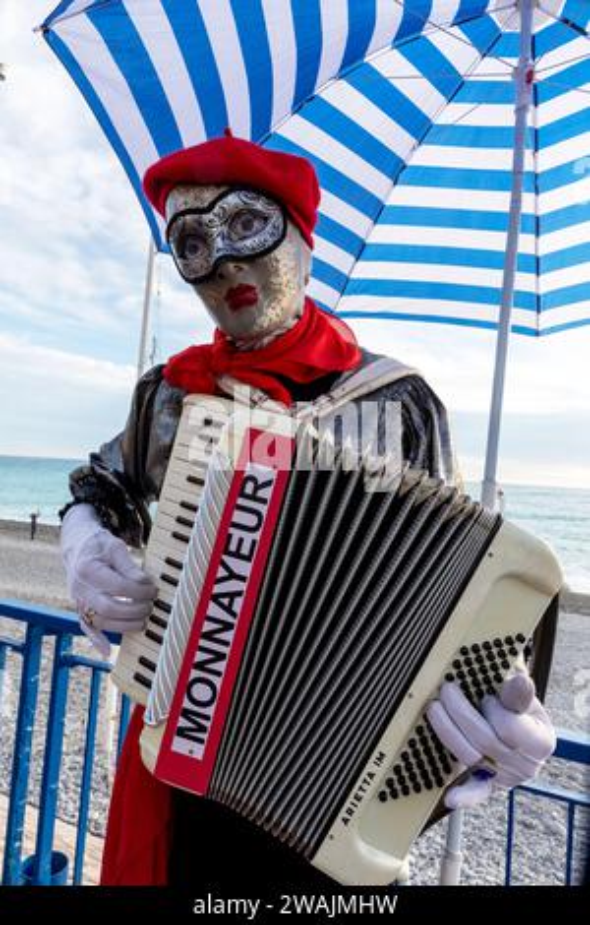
How far into the scene is the white mask @ (236, 262), counting from the camera? Report lengths in meters.
Around 1.3 meters
dist the white glove @ (103, 577) to the white accordion keyboard @ (172, 538)? Report lengths in meters.
Around 0.1 meters
please estimate depth for the decorated eye mask @ (225, 233)
Report lengths in meters.
Around 1.3 meters
How far away from the viewer does the white glove @ (103, 577) sit? Report lengths in meters.
Around 1.2 meters
